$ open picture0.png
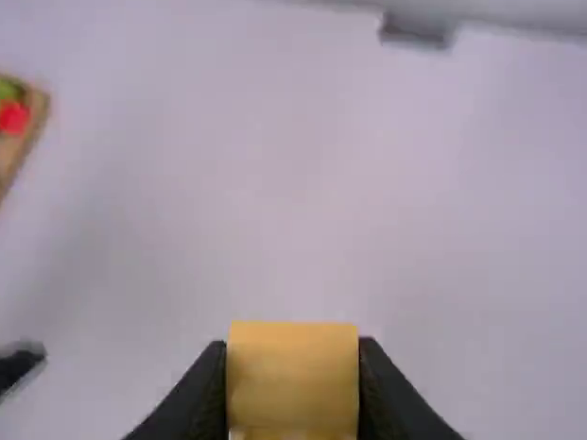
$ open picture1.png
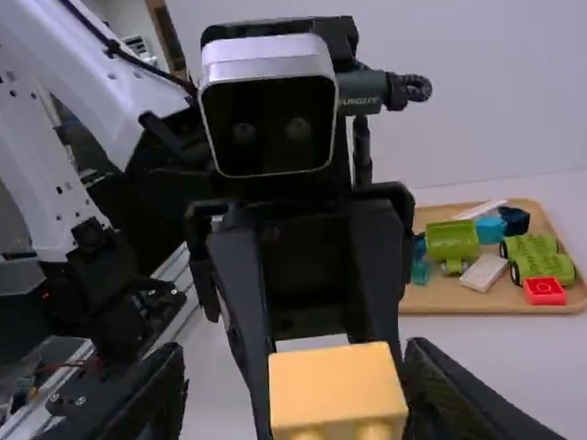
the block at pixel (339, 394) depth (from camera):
3.4 in
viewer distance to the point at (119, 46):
10.5 in
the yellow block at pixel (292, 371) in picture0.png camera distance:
3.3 in
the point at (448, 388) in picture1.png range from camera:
2.7 in
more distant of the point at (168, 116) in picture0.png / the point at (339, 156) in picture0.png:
The point at (168, 116) in picture0.png
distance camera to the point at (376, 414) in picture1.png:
3.2 in
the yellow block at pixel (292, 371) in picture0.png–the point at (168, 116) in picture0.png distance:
13.8 in
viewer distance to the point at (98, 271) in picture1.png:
15.5 in
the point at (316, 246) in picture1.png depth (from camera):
6.1 in
